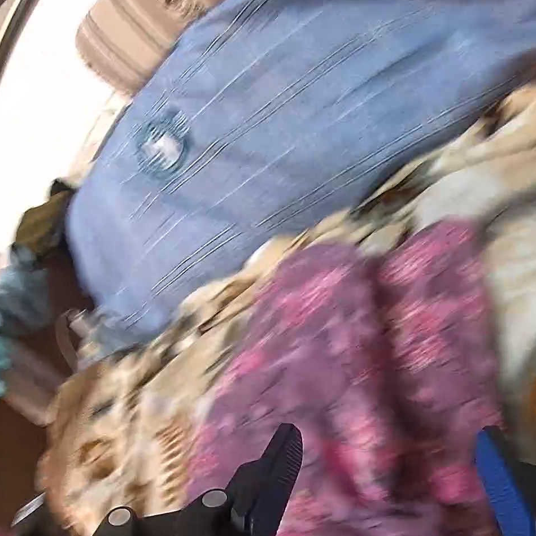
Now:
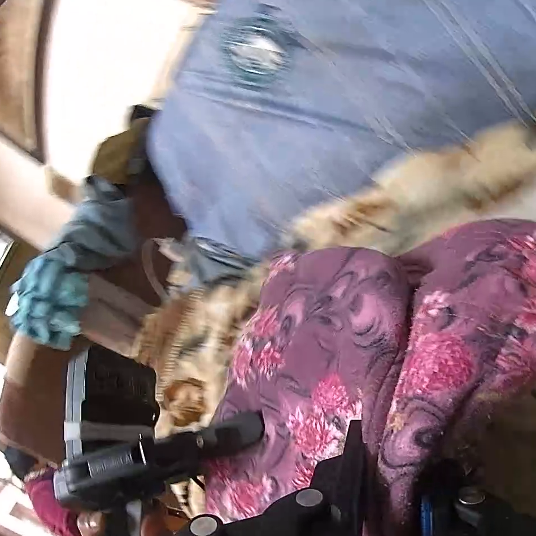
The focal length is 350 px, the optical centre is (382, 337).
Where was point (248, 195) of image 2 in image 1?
[148, 275]
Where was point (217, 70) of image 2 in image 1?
[129, 162]
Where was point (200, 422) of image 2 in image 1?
[110, 477]
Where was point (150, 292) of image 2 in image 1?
[62, 362]
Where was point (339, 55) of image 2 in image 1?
[221, 159]
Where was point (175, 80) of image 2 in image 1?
[92, 161]
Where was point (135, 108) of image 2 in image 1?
[55, 182]
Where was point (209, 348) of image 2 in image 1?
[115, 410]
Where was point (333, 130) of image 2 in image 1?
[215, 221]
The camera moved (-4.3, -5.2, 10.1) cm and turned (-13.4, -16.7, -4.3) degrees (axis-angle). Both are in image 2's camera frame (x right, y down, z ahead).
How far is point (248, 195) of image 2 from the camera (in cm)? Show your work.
Same point in image 1: (148, 275)
Lens distortion: too large to triangulate
Depth ~ 55.0 cm
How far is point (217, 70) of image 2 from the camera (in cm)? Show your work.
Same point in image 1: (129, 162)
Lens distortion: too large to triangulate
Depth ~ 38.0 cm
